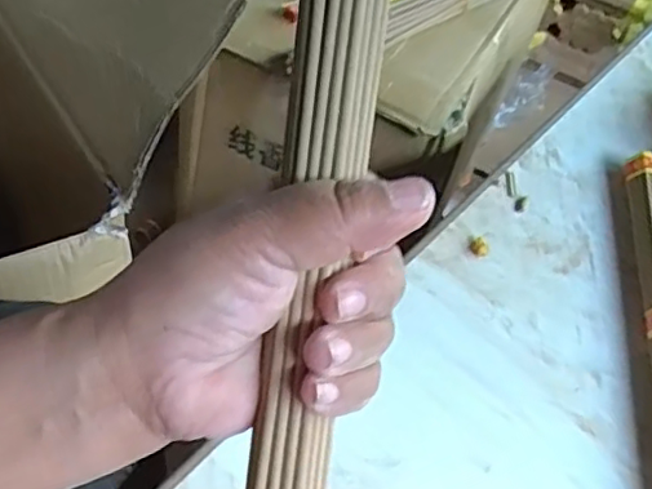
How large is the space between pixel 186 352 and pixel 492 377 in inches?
11.48

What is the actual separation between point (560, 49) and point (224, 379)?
1.31 m

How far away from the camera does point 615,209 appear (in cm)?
58.5

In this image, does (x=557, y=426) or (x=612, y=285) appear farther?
(x=612, y=285)

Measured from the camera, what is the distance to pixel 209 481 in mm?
378

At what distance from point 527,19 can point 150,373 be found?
74.6cm

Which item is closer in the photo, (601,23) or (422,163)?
(422,163)

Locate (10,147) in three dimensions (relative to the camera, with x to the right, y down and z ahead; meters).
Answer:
(-0.339, -0.105, 0.778)

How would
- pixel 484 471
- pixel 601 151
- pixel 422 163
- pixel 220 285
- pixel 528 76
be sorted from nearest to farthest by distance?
1. pixel 220 285
2. pixel 484 471
3. pixel 601 151
4. pixel 422 163
5. pixel 528 76

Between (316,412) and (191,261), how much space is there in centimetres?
5.8

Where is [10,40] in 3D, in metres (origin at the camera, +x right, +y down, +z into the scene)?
(-0.289, -0.187, 0.673)

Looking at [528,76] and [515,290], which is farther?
[528,76]

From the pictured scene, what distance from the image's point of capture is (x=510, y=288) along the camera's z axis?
0.52 metres

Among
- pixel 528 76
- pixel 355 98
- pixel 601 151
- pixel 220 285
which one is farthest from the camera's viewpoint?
pixel 528 76

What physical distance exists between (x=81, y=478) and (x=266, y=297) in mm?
95

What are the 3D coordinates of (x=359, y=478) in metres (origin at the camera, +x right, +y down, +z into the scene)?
(0.018, 0.125, 0.397)

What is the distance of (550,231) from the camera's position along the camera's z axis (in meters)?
0.56

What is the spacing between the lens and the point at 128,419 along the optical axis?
0.23 metres

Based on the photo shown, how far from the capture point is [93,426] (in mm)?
226

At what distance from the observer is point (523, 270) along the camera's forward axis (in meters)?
0.53

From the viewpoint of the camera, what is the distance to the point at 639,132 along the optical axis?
666 millimetres

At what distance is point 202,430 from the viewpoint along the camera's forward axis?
22.7 centimetres

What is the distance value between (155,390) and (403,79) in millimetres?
528
